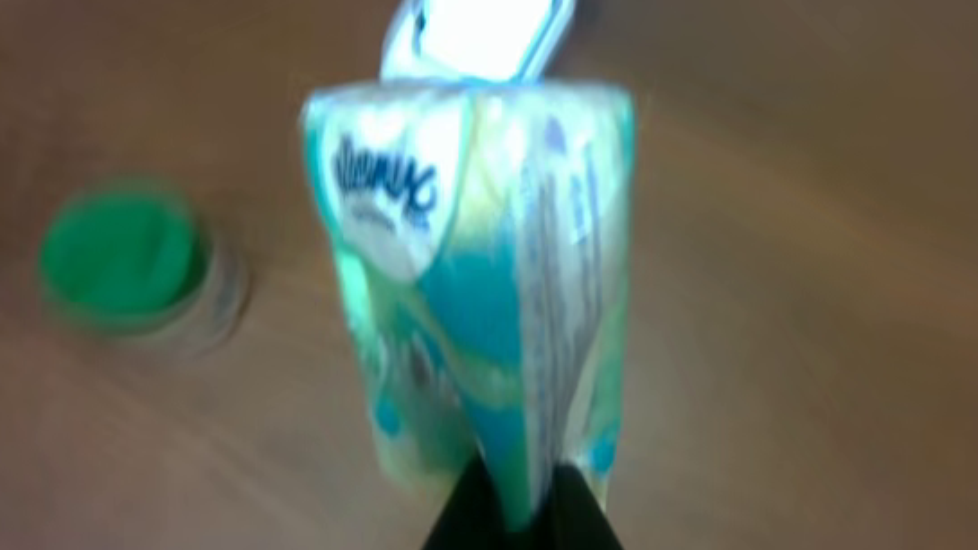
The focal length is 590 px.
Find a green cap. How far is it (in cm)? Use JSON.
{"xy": [123, 247], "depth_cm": 26.5}
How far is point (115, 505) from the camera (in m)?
0.312
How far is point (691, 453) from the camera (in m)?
0.357
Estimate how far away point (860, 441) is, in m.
0.372
